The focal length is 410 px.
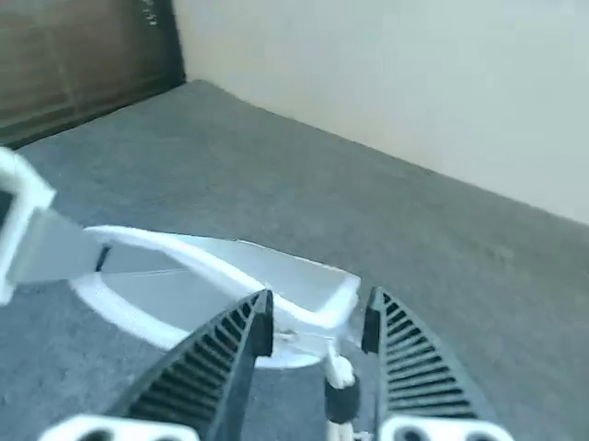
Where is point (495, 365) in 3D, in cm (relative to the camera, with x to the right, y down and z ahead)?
(14.3, 10.8, 31.3)

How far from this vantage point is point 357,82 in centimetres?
52.4

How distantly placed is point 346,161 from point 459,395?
0.46 meters

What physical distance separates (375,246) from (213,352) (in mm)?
327

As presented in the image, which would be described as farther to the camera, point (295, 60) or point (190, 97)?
point (190, 97)

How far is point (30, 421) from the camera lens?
28.8cm

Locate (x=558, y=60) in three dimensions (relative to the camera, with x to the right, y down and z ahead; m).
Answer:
(0.225, -0.144, 0.371)

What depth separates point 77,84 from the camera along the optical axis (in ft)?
2.03

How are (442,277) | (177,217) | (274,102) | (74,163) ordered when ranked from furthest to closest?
(274,102) > (74,163) > (177,217) > (442,277)

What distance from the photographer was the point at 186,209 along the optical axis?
1.515 feet

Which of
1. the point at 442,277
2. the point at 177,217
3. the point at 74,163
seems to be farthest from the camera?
the point at 74,163

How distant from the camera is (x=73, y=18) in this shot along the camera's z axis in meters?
0.57

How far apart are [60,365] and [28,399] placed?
0.03 meters

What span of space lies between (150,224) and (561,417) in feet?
1.31

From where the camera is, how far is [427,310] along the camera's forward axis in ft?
1.15

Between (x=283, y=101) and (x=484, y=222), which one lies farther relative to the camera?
(x=283, y=101)

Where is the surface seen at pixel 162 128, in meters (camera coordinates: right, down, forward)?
(-0.208, -0.135, 0.605)

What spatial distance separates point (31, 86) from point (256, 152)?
332 mm

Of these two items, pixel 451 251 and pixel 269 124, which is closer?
pixel 451 251

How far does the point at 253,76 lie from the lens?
634 mm

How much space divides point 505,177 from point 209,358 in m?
0.46

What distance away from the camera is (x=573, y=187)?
17.05 inches

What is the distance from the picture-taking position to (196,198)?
18.76 inches
